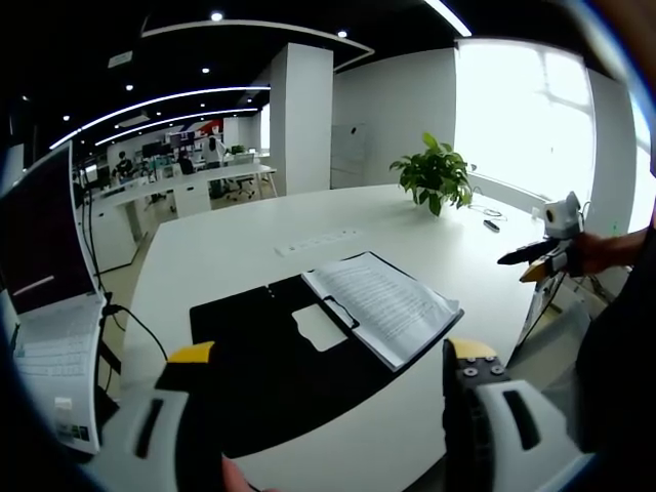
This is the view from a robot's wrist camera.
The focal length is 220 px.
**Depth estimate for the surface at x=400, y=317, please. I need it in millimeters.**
371 mm

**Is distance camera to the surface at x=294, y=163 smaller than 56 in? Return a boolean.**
false

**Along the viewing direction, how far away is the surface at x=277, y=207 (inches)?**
38.7 in

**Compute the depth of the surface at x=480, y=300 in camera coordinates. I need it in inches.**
16.1 in

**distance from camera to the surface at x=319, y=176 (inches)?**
121.9 in

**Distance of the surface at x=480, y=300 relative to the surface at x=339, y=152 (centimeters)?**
356.4 cm

